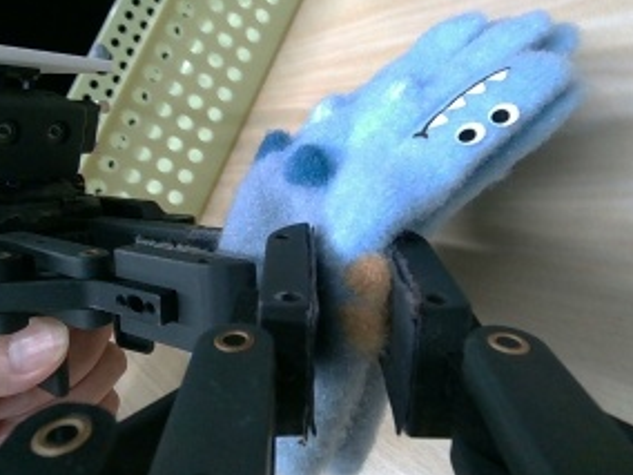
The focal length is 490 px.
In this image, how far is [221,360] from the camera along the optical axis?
63 millimetres

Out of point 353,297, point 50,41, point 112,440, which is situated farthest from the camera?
point 50,41

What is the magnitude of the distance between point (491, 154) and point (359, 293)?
0.04 meters

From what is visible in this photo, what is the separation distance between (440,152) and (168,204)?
0.24 meters

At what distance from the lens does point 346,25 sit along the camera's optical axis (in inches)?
10.95

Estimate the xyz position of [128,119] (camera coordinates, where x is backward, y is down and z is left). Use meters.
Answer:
(-0.277, -0.069, 0.111)

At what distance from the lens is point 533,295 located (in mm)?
140

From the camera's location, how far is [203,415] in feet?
0.17

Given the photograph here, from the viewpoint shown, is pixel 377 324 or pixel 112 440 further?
pixel 377 324

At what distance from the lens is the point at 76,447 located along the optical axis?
0.05 meters

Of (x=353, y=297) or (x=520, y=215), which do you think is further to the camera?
(x=520, y=215)

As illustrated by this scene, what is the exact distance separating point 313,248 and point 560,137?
0.335 ft

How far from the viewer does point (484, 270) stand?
0.506ft

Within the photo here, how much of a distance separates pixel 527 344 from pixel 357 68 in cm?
21.1

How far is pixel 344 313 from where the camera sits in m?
0.09

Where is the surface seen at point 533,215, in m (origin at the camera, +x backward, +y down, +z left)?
(-0.149, -0.007, -0.065)

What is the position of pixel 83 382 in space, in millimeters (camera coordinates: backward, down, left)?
(-182, 56, 90)

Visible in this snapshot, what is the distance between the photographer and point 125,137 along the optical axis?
0.913 feet

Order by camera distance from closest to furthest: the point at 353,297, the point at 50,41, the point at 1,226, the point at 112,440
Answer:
the point at 112,440
the point at 353,297
the point at 1,226
the point at 50,41

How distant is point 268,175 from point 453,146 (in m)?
0.05

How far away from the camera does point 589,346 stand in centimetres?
12.5

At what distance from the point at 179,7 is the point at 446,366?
283 millimetres

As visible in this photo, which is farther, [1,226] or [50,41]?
[50,41]
